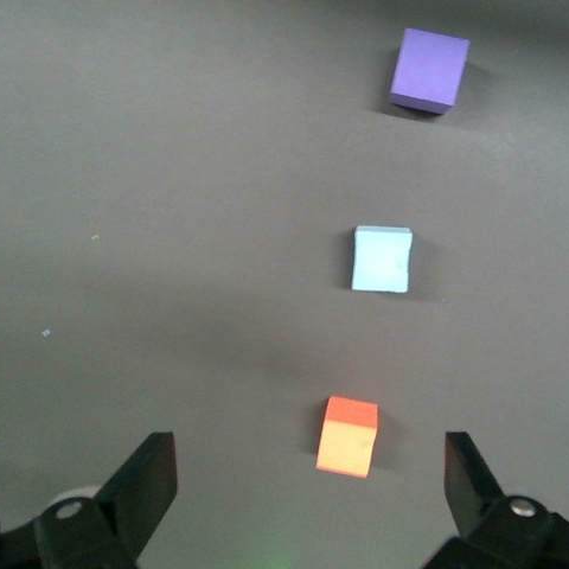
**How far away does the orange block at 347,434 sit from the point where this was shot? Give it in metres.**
Somewhere near 0.523 metres.

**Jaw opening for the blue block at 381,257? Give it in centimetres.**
About 6.0 centimetres, judging by the image.

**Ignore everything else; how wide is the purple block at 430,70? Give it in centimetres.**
My estimate is 6.2 centimetres.

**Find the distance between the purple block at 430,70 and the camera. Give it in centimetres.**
Its depth is about 43.6 centimetres.

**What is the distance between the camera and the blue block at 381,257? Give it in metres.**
Somewhere near 0.494 metres.

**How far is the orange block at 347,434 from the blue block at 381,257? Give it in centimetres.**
~20.5 centimetres

